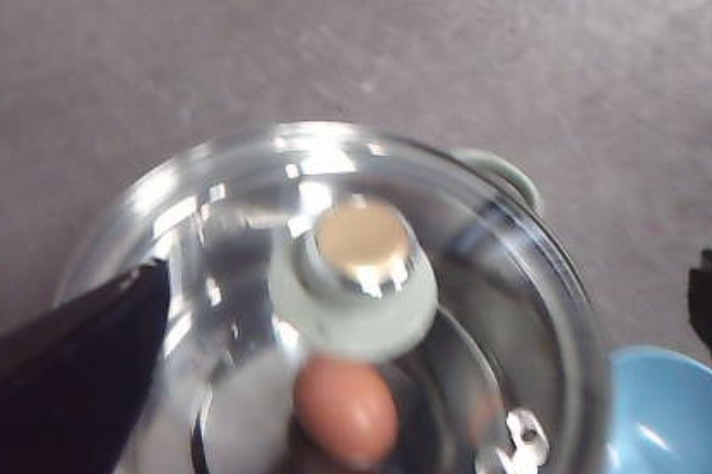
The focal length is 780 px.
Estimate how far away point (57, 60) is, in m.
0.627
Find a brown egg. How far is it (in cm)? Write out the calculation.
Pixel: (346, 411)
Edges: (306, 366), (389, 450)
Size in pixels = √((389 − 306)² + (450 − 366)²) = 118 px
Physical size ≈ 6.1 cm
Depth = focal length × physical size ÷ size in pixels = 780 × 6.1 ÷ 118 = 40.3 cm
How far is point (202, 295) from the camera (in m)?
0.410
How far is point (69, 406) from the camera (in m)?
0.100
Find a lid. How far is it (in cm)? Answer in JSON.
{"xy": [315, 237], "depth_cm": 31.5}
